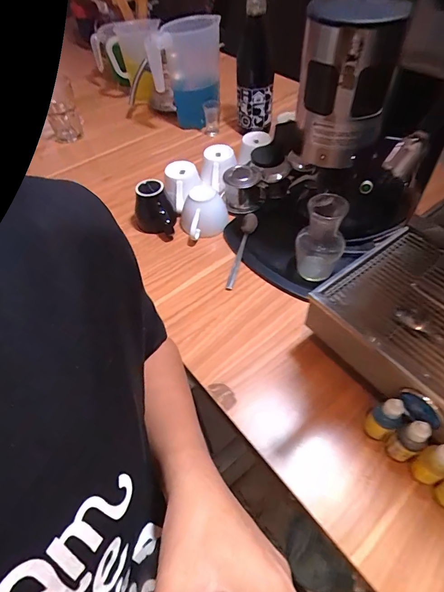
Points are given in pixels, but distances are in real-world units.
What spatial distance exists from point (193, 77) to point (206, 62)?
54 millimetres

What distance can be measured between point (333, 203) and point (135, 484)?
43.1cm

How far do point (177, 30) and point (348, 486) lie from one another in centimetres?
99.0

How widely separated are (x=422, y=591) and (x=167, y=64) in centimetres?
108.8

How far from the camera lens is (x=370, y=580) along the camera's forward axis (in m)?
0.35

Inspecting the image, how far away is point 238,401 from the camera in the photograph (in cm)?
46.4

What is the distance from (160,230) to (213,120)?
0.41 metres

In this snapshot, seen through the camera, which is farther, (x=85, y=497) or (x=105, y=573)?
(x=105, y=573)

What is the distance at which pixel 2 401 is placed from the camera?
0.17 m

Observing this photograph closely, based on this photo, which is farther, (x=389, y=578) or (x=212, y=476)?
(x=389, y=578)

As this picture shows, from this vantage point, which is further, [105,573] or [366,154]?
[366,154]

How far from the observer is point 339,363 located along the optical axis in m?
0.48

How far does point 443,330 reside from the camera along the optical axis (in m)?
0.38

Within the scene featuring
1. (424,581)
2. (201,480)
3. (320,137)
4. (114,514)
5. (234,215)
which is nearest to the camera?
(114,514)

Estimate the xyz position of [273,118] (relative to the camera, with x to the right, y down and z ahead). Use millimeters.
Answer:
(125, -428, 850)

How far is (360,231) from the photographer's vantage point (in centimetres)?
61.5

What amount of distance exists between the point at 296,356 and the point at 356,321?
0.390 ft

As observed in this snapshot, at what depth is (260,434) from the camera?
1.429ft

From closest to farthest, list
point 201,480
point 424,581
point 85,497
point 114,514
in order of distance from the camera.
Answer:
point 85,497, point 114,514, point 201,480, point 424,581

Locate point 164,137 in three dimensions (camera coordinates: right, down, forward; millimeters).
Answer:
(-158, -435, 966)

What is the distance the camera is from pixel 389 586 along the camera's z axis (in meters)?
0.35

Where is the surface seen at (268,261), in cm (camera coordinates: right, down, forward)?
(8.1, -6.0, 61.7)

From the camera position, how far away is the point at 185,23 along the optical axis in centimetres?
82.6
